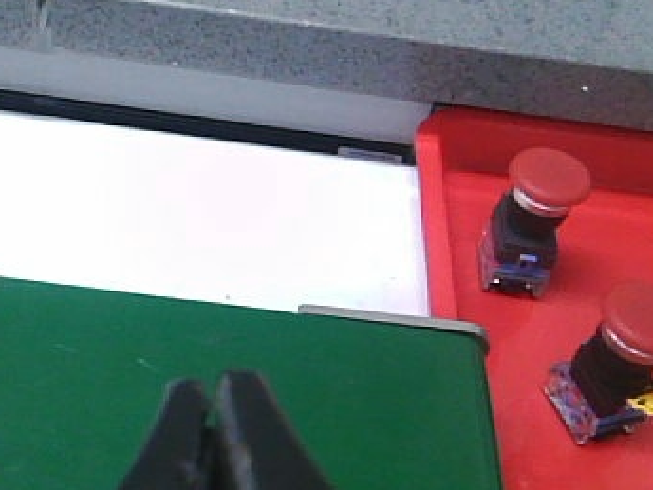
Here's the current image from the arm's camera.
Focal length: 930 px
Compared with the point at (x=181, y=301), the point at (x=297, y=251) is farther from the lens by 124 millimeters.
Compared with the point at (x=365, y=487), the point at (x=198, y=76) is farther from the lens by 183 millimeters.
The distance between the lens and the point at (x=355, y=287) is 493 millimeters.
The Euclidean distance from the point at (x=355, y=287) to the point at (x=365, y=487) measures 163 millimeters.
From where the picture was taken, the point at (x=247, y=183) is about 530 millimeters away.
